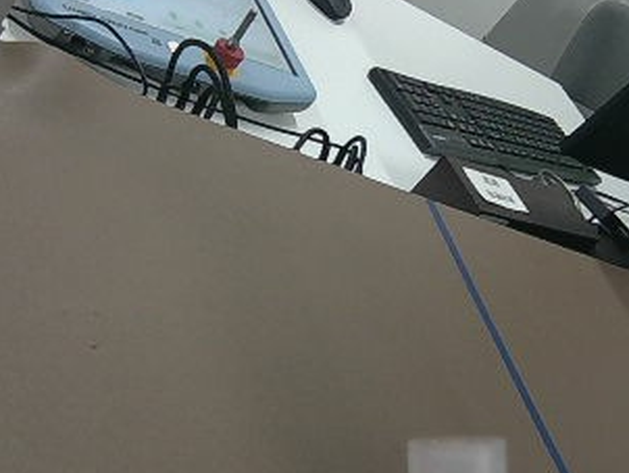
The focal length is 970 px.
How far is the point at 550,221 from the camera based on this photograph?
102.4cm

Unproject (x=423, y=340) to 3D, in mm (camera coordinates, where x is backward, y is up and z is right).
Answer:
(-629, -67, 71)

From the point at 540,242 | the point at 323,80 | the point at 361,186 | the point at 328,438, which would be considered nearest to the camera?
the point at 328,438

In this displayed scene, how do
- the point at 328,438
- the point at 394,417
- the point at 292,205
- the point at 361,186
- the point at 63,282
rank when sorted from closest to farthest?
the point at 63,282 → the point at 328,438 → the point at 394,417 → the point at 292,205 → the point at 361,186

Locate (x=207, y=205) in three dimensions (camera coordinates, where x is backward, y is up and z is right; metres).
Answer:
(-0.585, 0.019, -0.064)

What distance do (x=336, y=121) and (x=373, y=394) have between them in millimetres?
524

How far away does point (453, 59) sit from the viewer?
143.9 centimetres

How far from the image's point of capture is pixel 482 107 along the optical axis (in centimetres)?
132.0

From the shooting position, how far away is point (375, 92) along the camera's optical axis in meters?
1.158

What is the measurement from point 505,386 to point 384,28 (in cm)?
80.7

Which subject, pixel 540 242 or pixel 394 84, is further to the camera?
pixel 394 84

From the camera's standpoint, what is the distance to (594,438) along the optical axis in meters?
0.677

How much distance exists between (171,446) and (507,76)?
1234mm

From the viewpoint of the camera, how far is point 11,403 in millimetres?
406

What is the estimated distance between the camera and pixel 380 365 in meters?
0.581

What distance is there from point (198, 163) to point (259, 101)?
0.321 metres

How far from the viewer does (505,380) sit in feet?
2.151

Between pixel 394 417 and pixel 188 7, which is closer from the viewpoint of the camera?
pixel 394 417

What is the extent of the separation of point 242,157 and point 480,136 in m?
0.644

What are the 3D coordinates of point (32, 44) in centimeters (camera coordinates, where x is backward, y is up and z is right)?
(-57.4, 11.2, -16.4)

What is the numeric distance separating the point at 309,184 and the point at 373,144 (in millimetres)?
384

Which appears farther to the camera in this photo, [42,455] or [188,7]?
[188,7]

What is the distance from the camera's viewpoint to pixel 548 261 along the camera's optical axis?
2.778 ft
